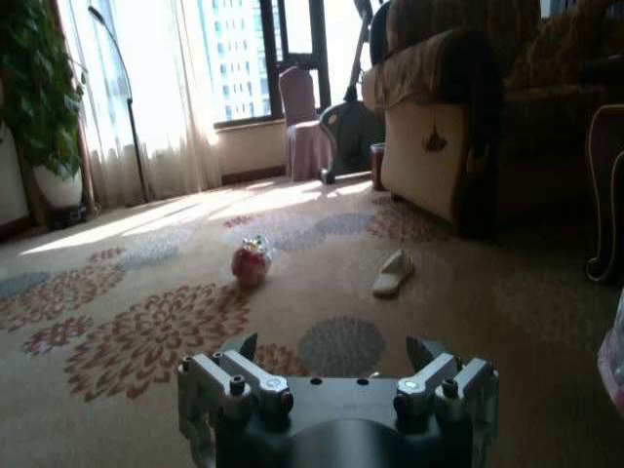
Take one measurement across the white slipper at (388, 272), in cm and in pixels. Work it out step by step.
Actual span: about 9.7 cm
Edge pixels: (381, 267), (402, 283)
Apparent span = sqrt((402 - 381)^2 + (283 - 267)^2) = 26 px
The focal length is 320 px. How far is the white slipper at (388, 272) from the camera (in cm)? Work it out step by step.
Distance = focal length * actual span / apparent span = 320 * 9.7 / 26 = 119.4 cm
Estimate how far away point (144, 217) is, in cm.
264.1
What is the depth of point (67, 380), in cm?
90.3
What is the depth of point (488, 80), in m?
1.288
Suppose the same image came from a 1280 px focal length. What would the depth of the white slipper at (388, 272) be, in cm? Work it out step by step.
Distance = focal length * actual span / apparent span = 1280 * 9.7 / 26 = 477.5 cm
